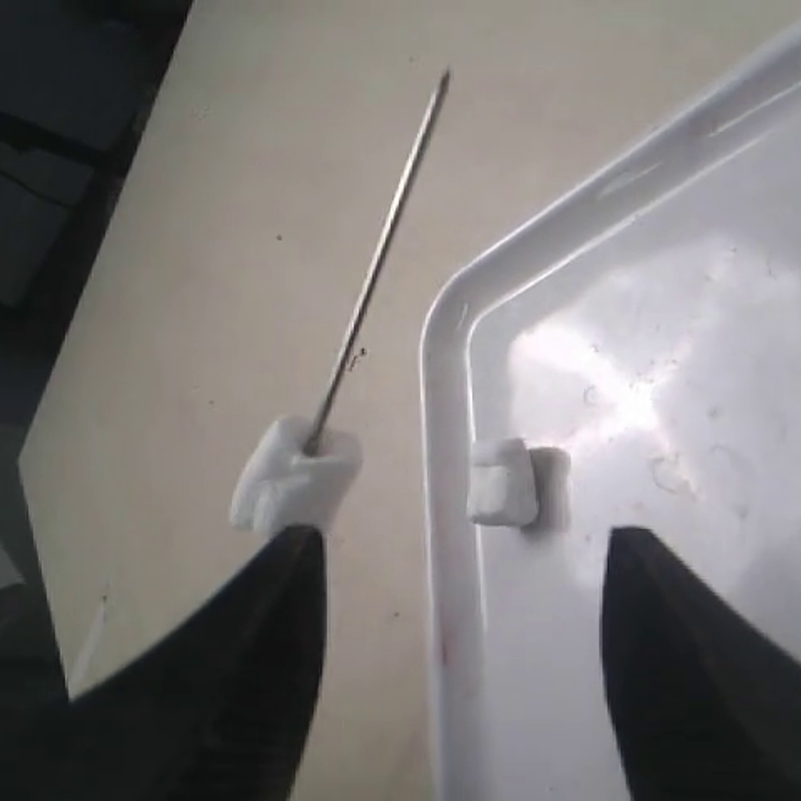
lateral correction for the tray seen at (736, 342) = right
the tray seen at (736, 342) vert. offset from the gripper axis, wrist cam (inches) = 0.2 up
